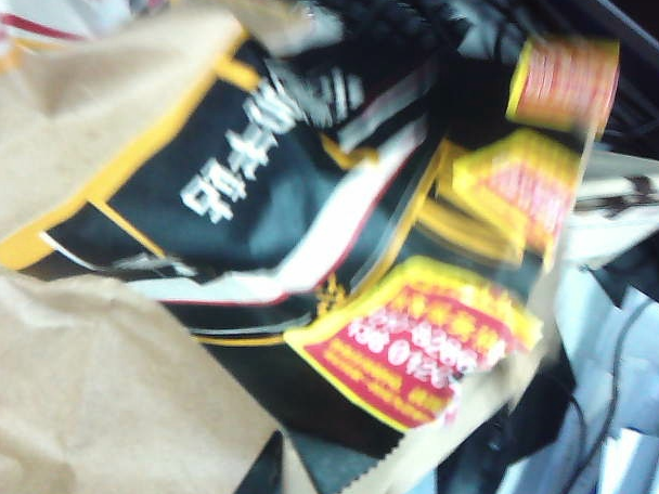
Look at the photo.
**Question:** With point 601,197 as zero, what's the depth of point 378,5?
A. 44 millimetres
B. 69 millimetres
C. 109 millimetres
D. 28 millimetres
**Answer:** B. 69 millimetres

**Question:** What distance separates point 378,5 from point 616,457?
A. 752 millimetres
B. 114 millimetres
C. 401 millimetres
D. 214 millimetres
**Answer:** C. 401 millimetres

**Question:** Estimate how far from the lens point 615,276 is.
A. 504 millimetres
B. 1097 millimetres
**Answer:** A. 504 millimetres

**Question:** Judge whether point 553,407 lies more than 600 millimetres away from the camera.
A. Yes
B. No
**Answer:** B. No

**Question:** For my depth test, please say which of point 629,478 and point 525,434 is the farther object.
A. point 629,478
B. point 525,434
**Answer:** B. point 525,434

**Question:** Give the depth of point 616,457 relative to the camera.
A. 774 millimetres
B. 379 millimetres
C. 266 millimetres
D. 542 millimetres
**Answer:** B. 379 millimetres

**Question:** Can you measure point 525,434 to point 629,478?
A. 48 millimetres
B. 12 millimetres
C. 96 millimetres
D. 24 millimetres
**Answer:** C. 96 millimetres

